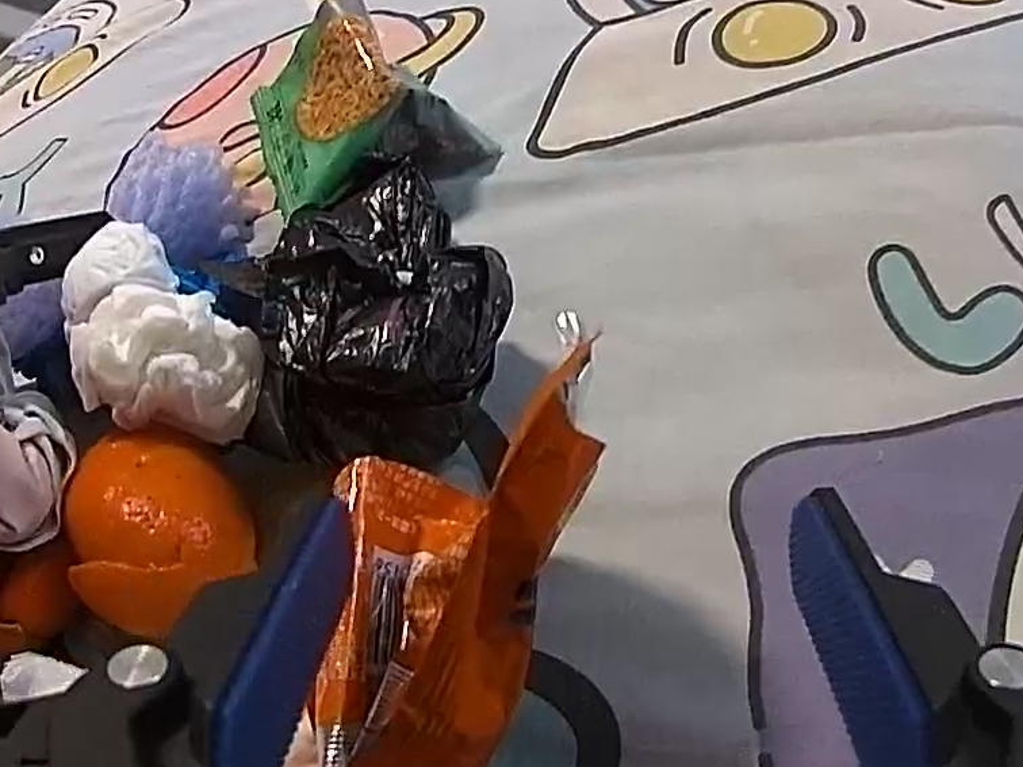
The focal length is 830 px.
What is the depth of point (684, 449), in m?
0.186
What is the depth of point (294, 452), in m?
0.191
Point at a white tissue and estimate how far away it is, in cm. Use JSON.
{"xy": [149, 351], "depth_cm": 18.5}
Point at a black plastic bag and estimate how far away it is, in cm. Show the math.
Pixel: (382, 319)
Edge pixels: (262, 304), (506, 321)
Apparent span = √((506 - 262)² + (321 - 304)²) = 245 px
Real span ≈ 5.7 cm
Depth = focal length × real span / apparent span = 830 × 5.7 / 245 = 19.3 cm
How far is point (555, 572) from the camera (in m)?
0.171
